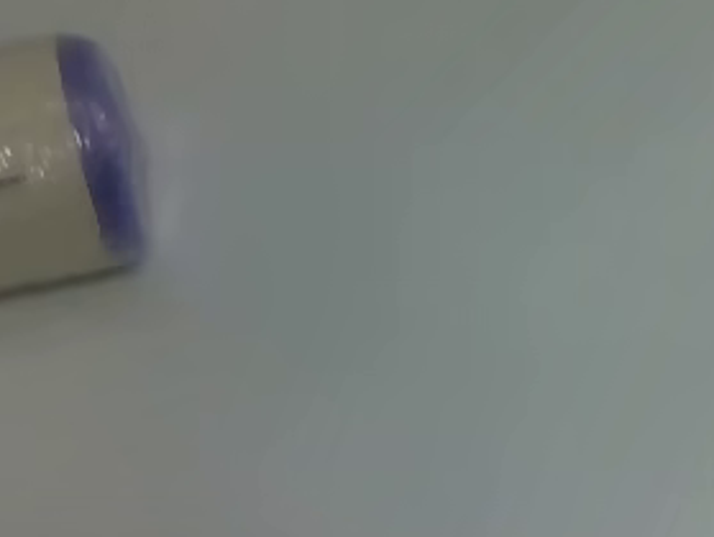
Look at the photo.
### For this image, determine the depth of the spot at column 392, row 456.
It's 41.1 centimetres away.

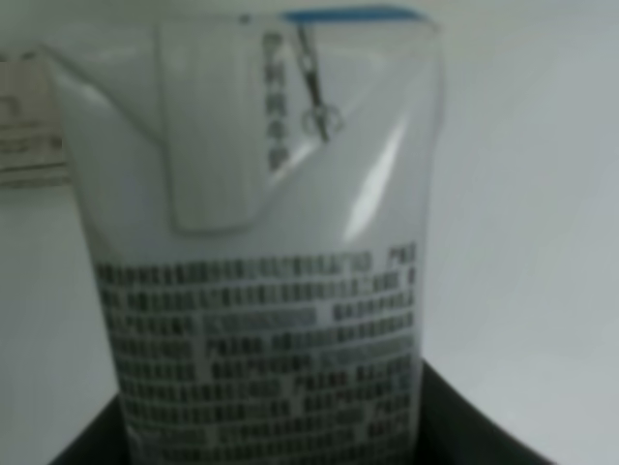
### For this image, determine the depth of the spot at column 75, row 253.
It's 32.2 centimetres away.

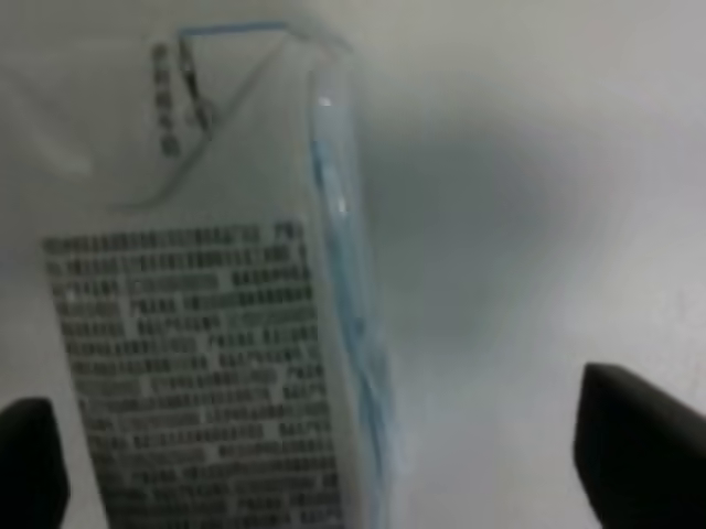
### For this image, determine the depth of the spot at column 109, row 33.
It's 15.3 centimetres away.

